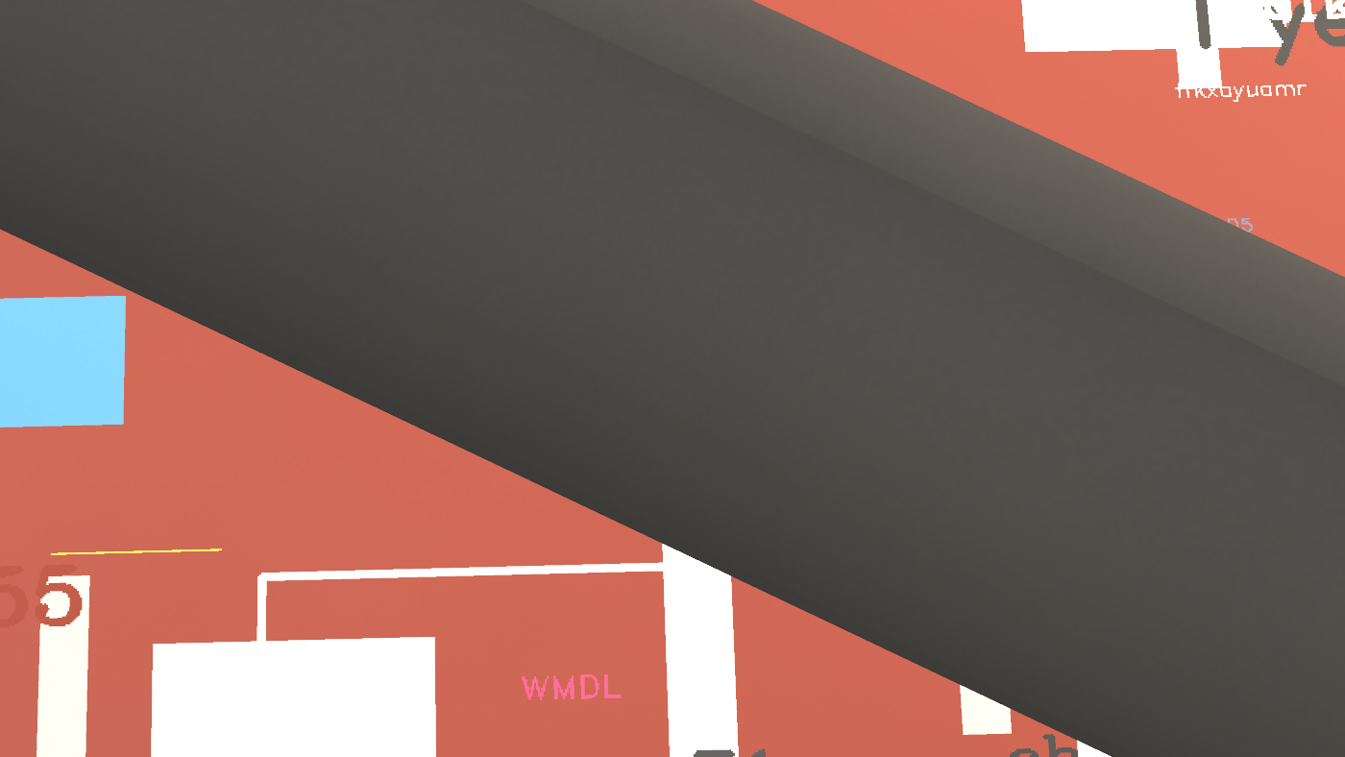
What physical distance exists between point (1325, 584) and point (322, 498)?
15.81 inches

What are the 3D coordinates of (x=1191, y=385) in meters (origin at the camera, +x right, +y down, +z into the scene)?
(0.047, 0.001, 0.388)

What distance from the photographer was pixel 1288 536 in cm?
38.6

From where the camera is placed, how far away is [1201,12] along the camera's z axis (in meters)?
0.811

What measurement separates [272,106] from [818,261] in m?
0.051

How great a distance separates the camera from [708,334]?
38.9cm

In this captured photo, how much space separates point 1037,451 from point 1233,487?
1.8 cm

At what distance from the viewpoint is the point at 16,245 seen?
2.586 feet

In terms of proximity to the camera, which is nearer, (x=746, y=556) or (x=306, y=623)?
(x=746, y=556)

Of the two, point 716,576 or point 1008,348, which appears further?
point 716,576

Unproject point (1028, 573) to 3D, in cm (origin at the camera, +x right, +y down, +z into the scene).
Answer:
(3.2, 1.8, 39.0)

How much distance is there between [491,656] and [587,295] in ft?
1.222

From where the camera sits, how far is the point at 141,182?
15.59 inches

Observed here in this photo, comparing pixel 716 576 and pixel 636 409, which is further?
pixel 716 576

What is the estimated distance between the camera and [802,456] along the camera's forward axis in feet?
1.283

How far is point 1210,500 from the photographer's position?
1.267ft

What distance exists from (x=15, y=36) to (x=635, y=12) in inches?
2.22

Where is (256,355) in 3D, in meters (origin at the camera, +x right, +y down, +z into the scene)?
(-0.075, -0.004, 0.780)

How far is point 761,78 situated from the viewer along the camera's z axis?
15.60 inches

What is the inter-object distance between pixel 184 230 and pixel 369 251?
0.018 m

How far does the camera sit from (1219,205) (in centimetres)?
79.5
